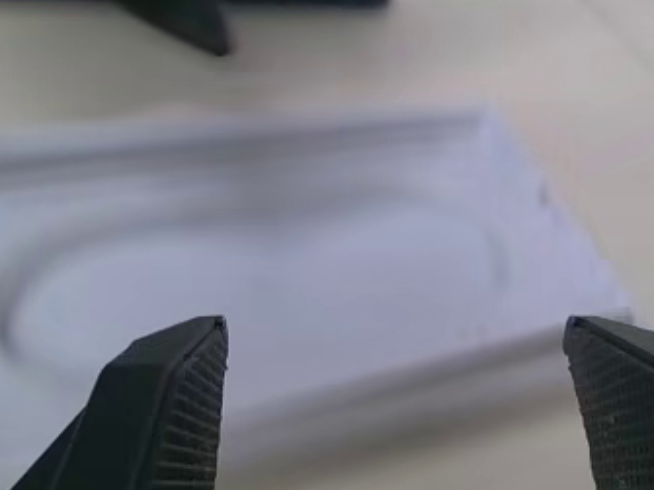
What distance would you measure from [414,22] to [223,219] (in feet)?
0.47

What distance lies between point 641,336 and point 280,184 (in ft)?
0.49

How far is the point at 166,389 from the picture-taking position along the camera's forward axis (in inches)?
2.87

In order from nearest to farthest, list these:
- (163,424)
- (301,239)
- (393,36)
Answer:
1. (163,424)
2. (301,239)
3. (393,36)

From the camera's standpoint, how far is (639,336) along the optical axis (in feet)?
0.29

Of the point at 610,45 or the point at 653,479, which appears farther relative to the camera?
the point at 610,45

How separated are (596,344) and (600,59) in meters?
0.26

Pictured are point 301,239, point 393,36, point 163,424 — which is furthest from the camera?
point 393,36

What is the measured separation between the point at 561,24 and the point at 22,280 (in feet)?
0.83

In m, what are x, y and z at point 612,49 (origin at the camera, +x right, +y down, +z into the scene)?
(0.122, -0.083, 0.332)

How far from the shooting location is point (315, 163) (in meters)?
0.24

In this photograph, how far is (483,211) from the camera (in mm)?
238

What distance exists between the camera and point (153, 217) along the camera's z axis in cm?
20.6

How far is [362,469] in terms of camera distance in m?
0.16

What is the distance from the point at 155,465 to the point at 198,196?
15.5 cm

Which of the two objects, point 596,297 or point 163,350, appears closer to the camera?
point 163,350

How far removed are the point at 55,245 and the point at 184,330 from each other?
0.378 feet

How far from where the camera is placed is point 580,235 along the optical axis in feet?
0.79

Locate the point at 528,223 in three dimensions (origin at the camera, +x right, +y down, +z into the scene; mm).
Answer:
(62, -6, 239)

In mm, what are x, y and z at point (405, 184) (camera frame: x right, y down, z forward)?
(24, -18, 238)

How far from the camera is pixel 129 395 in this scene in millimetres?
72

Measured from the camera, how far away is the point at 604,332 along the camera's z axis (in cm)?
9.1
